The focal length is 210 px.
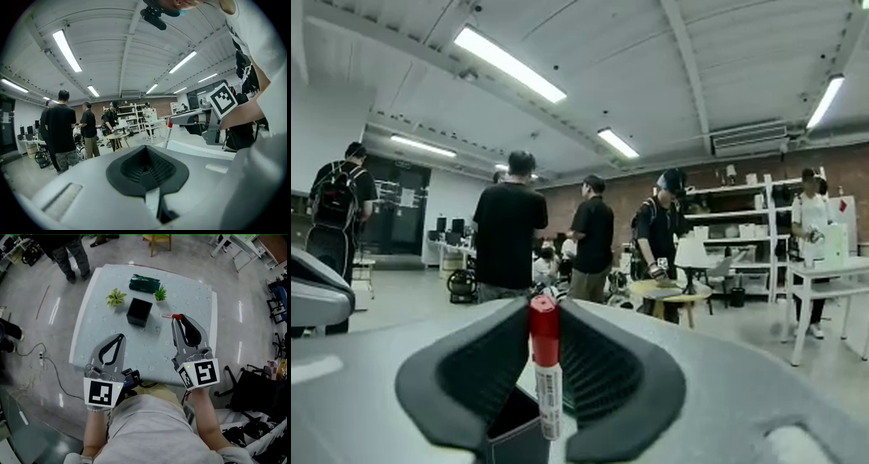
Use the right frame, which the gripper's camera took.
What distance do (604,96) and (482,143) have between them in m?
2.574

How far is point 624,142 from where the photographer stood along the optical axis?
9.695ft

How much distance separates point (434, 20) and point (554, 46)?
113.1 cm

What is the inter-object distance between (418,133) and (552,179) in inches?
128.95

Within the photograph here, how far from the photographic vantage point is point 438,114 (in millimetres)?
2549

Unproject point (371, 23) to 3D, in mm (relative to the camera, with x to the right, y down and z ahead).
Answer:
(-1753, -1745, 778)

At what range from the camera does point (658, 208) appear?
1.821 metres

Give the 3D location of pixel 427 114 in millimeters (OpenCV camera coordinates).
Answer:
(-2332, -1749, 2491)

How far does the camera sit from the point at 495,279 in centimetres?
121.3

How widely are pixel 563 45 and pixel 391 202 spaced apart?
4.800 m

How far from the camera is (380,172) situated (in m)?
3.399

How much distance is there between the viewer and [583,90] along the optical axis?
225.5 cm

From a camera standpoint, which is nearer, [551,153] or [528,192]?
[528,192]

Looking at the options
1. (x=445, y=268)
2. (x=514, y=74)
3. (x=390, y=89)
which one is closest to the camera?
(x=514, y=74)

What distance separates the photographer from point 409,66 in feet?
4.830

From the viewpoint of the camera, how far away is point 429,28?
3.546 ft

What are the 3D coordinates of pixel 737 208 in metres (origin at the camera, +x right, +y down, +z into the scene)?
(2.569, -0.296, 3.225)

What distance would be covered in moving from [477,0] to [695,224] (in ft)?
13.503

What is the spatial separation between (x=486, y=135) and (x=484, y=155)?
2.165 ft

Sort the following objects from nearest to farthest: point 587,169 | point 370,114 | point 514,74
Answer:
point 514,74
point 370,114
point 587,169

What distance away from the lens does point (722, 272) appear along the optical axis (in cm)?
278.2

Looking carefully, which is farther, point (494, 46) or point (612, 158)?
point (612, 158)

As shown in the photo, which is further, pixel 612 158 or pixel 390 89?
pixel 612 158
